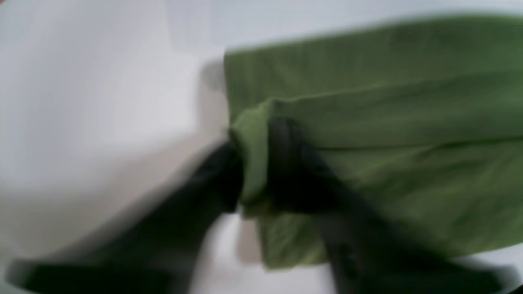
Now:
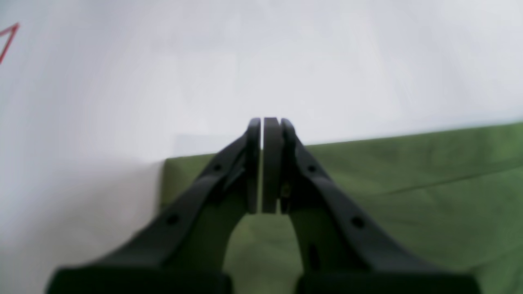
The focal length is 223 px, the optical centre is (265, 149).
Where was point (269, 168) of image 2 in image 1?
moved
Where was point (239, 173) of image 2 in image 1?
on the gripper
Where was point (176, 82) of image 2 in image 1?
out of view
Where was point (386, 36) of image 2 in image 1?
out of view
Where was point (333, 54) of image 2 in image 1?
out of view
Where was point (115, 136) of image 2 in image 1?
out of view
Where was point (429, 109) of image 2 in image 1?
out of view
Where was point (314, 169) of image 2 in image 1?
on the gripper
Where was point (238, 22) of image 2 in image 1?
out of view
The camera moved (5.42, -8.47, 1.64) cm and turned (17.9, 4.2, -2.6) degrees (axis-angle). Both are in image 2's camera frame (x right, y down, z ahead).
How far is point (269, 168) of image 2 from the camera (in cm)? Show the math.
Same point in image 1: it moved, so can't triangulate
Depth by eye ≈ 9.7 cm
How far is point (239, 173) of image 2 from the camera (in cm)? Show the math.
Same point in image 1: it moves with the camera, so can't triangulate
Depth by eye ≈ 8.9 cm
